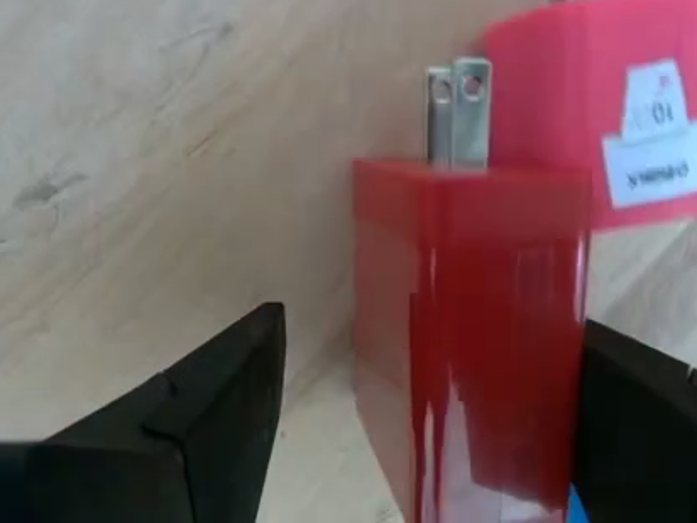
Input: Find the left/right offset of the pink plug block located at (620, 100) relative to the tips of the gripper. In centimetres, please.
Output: Right: 3.4cm.
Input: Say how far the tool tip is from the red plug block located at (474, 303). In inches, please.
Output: 1.3in.
